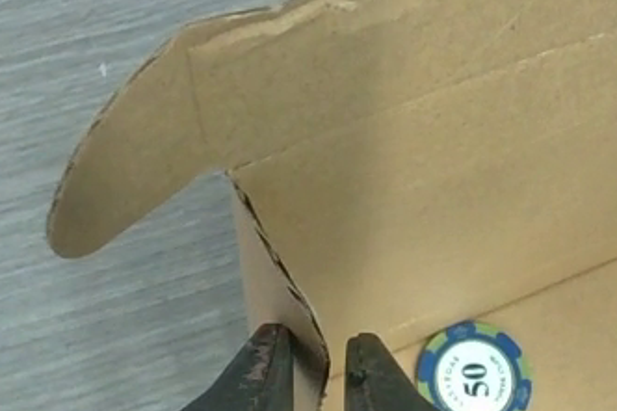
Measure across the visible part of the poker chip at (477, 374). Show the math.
Physical span: about 4.2 cm
Edges: (430, 339), (525, 410)
Apparent span = sqrt((525 - 430)^2 + (410 - 339)^2) = 119 px
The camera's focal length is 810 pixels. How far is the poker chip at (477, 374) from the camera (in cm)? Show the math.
Distance from the camera = focal length * physical span / apparent span = 810 * 4.2 / 119 = 28.6 cm
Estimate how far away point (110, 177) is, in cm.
11.8
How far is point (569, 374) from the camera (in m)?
0.290
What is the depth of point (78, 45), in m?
0.302
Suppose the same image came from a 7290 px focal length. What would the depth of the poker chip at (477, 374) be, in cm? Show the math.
Distance from the camera = focal length * physical span / apparent span = 7290 * 4.2 / 119 = 257.3 cm
